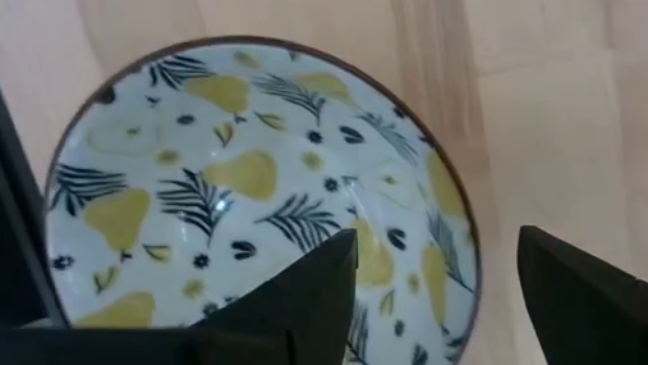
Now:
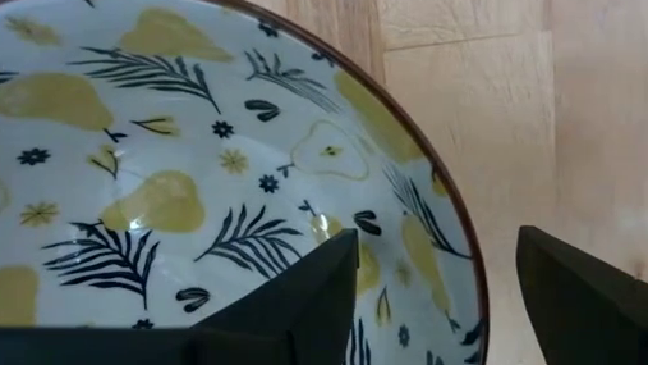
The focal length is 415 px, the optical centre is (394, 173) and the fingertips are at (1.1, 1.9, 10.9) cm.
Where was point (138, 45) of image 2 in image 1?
[299, 80]
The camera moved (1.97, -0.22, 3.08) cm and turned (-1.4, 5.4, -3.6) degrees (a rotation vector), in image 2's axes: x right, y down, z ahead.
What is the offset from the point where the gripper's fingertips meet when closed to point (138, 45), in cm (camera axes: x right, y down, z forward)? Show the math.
In image 1: (299, 80)
Lens distortion: small
With the camera's turn undone = (299, 80) rotated by (1.4, -5.4, 3.6) degrees = (263, 59)
Shift in x = 263 - 138 = 125 px
Pixels from centre = 263 - 394 = -131 px
Depth = (focal length * move right - pixels from centre * move ahead) / shift = (415 * 1.97 - (-131) * 3.08) / 125 = (817.55 - (-403.48)) / 125 = 1221.03 / 125 = 9.8 cm
Right of the camera = (x - centre x) * depth / focal length = (138 - 394) * 9.8 / 415 = -6.0 cm
Down from the camera = (y - centre y) * depth / focal length = (45 - 173) * 9.8 / 415 = -3.0 cm
From the fingertips = (right, down, depth) - fingertips = (-6.0, -3.0, 9.8) - (1.1, 1.9, 10.9) = (-7.1, -4.9, -1.1) cm
Between the fingers? no
